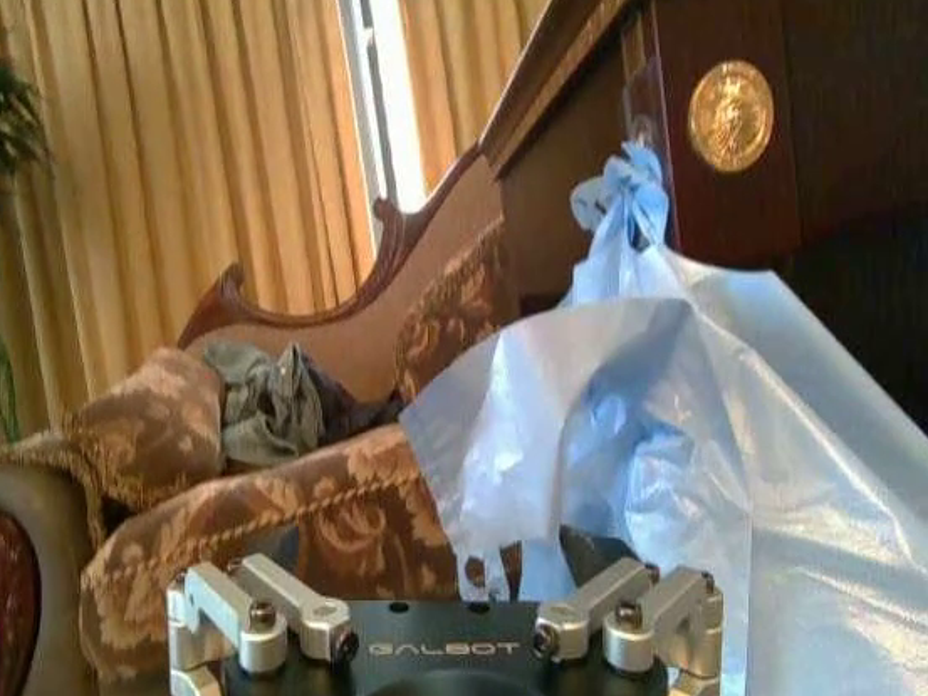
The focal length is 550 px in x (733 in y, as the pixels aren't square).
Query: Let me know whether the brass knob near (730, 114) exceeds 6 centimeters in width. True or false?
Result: false
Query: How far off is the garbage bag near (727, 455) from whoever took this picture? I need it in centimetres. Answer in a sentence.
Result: The camera's distance to the garbage bag near (727, 455) comes out to 24.9 centimeters.
